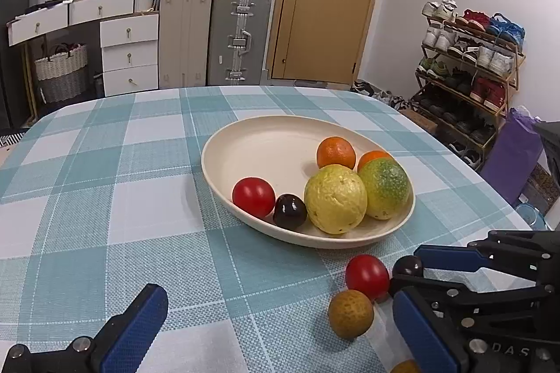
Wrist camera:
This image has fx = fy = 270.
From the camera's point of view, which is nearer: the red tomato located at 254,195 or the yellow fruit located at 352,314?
The yellow fruit.
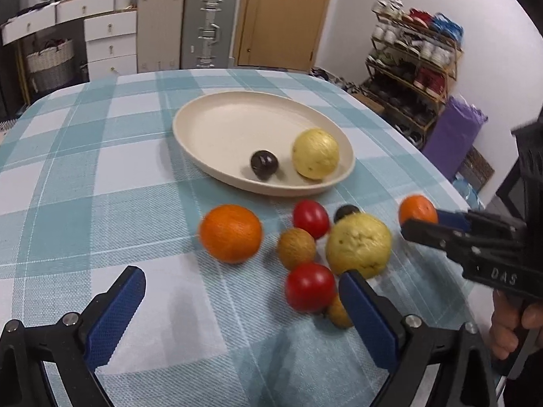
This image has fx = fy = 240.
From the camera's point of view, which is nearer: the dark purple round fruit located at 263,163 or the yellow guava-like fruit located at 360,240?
The yellow guava-like fruit.
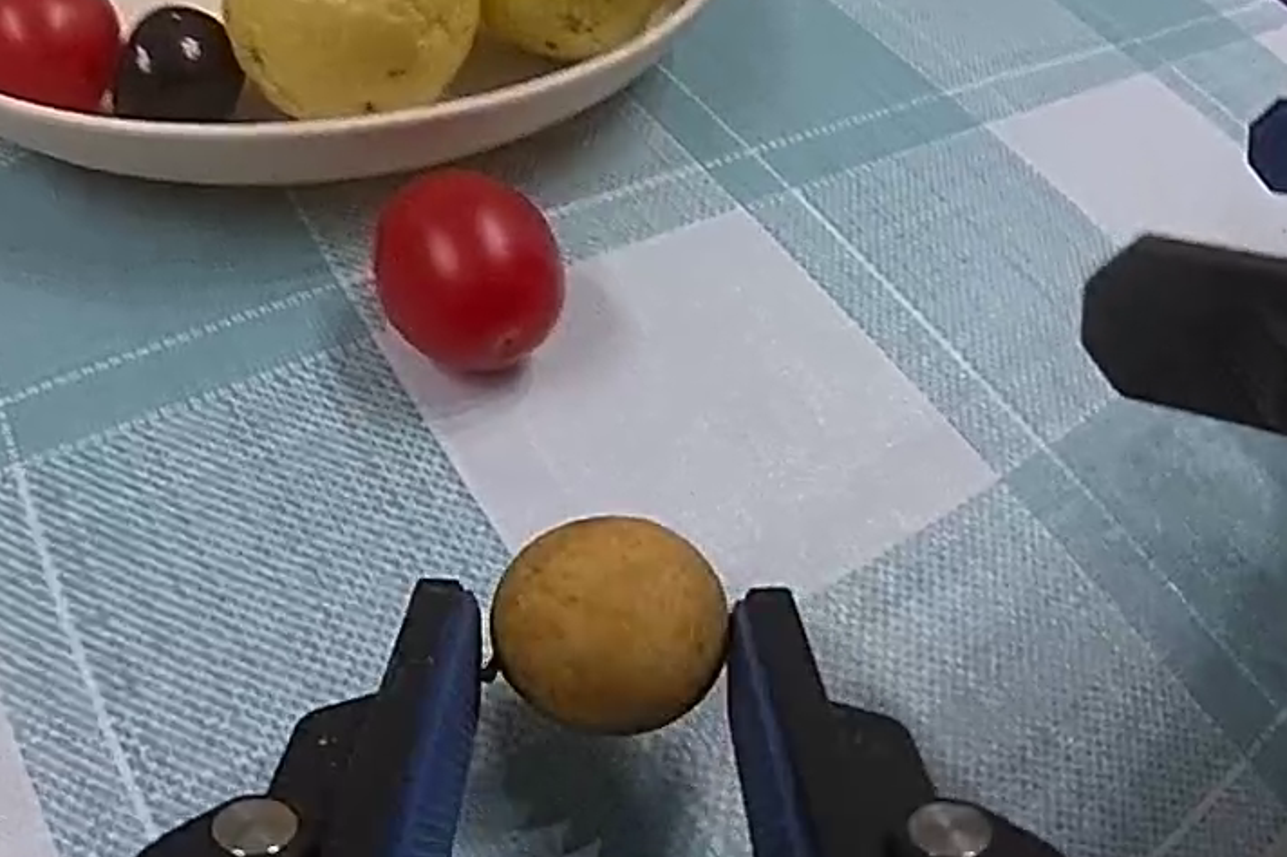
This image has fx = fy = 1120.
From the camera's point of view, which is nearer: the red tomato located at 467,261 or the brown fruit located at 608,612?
The brown fruit.
